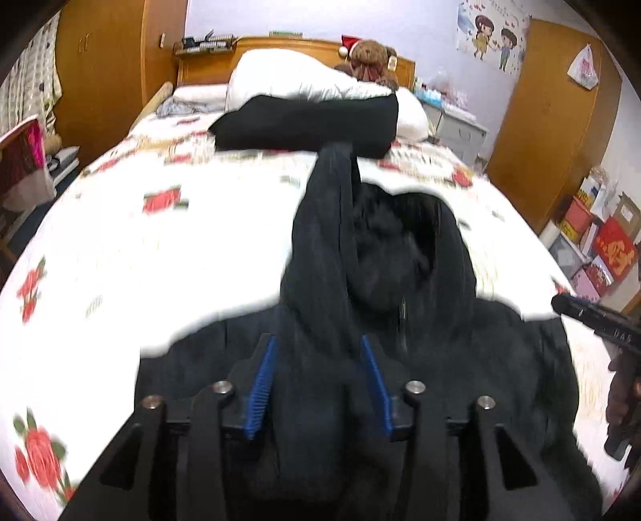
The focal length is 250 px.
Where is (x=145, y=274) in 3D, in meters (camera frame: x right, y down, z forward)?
(-0.235, -0.001, 0.280)

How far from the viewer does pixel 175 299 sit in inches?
10.38

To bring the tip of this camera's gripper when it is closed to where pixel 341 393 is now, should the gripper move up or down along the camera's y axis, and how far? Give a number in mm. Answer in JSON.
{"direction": "down", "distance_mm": 62}

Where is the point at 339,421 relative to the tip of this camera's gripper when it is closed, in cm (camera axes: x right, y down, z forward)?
(1.8, 7.9, 3.7)

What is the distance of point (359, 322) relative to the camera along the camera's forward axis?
0.770 ft

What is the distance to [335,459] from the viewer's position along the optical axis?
0.144 metres

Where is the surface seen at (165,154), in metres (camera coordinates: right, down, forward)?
(-0.452, -0.362, 0.567)

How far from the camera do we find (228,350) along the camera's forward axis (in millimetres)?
195

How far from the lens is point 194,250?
32.2 centimetres

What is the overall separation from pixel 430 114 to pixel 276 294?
142.5cm

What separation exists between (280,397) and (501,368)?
0.235m

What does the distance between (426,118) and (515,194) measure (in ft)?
4.154

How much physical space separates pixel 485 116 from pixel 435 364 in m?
2.188

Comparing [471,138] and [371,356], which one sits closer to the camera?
[371,356]

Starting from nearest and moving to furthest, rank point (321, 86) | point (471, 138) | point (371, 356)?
point (371, 356), point (321, 86), point (471, 138)

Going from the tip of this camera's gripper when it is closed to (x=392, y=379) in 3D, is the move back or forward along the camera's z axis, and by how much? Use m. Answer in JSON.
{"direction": "back", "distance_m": 0.050}

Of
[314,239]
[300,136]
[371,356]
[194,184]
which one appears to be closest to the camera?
[371,356]

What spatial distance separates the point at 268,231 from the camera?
0.367 metres

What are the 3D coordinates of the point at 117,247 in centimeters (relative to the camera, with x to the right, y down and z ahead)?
(-32.8, -4.5, 30.6)

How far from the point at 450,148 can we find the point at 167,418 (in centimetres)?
158.2

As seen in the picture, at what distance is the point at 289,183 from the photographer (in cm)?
47.8

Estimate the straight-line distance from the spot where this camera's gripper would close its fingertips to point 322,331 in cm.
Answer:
9.2

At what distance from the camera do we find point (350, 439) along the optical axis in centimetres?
15.7

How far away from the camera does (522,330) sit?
0.240 meters

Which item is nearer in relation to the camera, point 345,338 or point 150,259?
point 345,338

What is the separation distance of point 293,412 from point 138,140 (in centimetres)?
104.0
